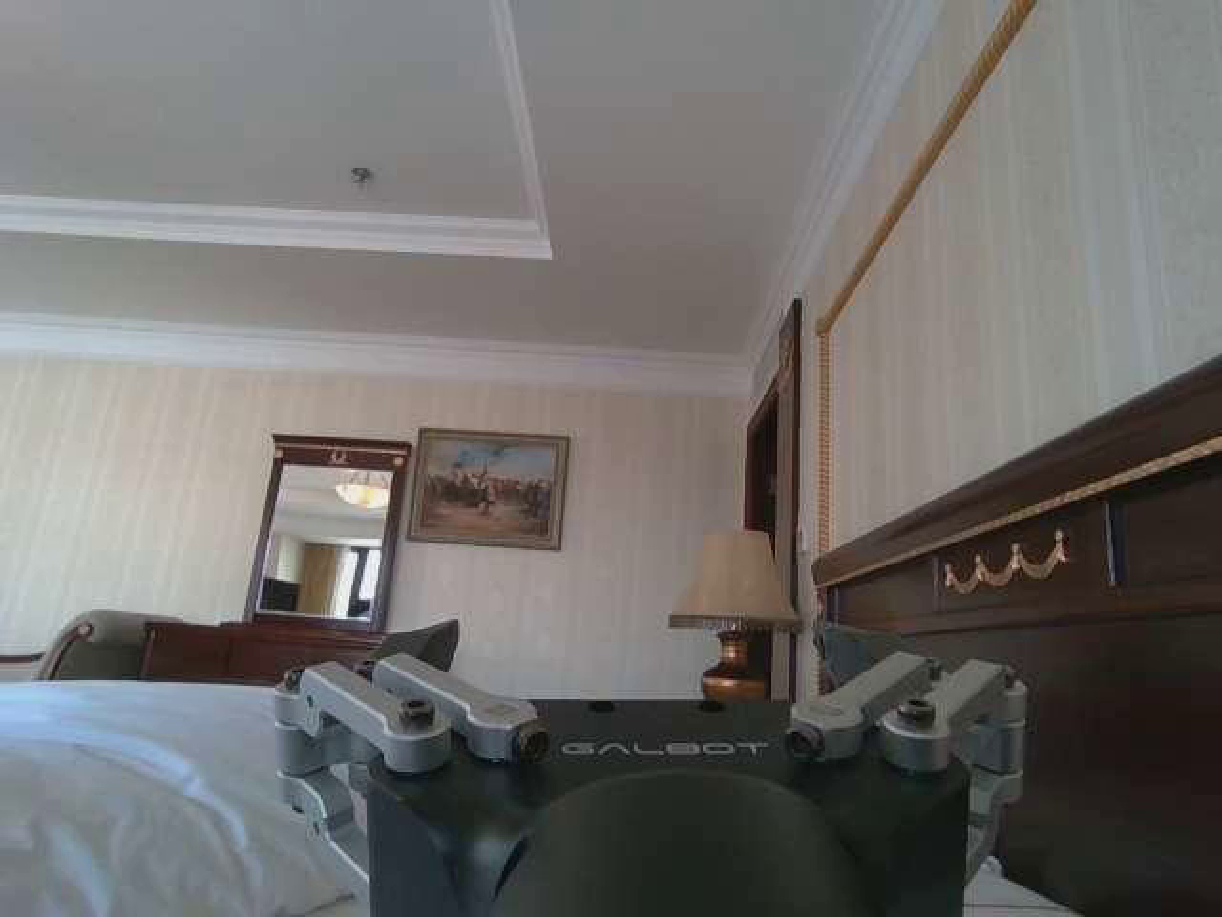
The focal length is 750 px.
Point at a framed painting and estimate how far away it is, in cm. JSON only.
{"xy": [485, 490], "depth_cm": 388.1}
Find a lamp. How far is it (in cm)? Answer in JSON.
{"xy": [736, 602], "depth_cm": 232.9}
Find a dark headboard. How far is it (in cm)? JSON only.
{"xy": [1072, 610], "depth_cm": 87.9}
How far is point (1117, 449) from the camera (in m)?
0.797
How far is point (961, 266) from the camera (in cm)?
138.0
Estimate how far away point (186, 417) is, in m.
4.032
